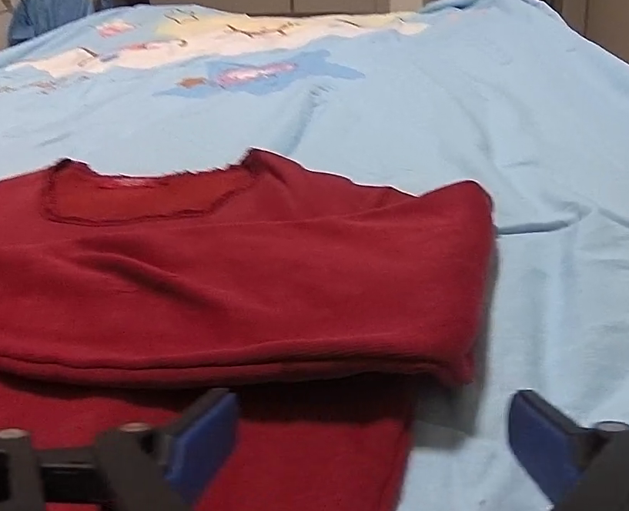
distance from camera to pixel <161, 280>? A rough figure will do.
273 millimeters

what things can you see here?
a red sweater, a light blue sheet with a colorful print, and the gripper's fingers.

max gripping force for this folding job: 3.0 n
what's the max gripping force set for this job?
it's set to 3.0 n.

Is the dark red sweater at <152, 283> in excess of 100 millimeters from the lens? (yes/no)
yes

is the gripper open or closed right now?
the gripper is open.

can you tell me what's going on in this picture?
a red long-sleeved top is laid out on a light blue printed sheet with its sleeve folded across the front, and two gripper fingers show at the bottom.

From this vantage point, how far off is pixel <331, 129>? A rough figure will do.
512 millimeters

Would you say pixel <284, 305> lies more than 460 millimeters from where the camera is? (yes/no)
no

